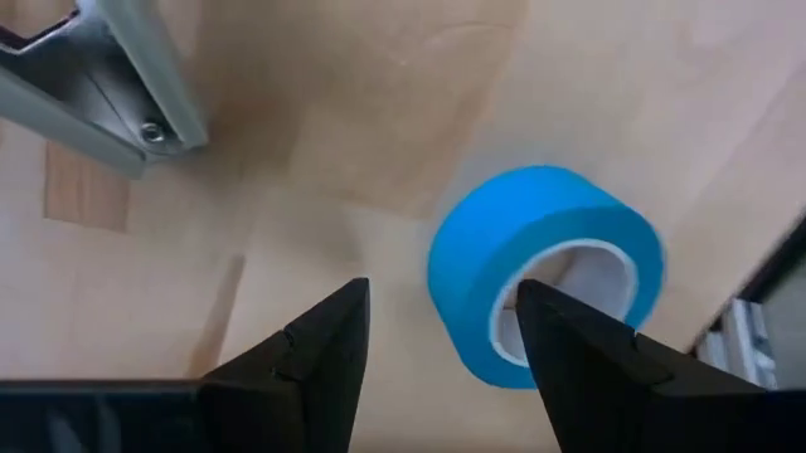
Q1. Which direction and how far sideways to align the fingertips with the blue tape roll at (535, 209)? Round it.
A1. My estimate is 2 centimeters to the right.

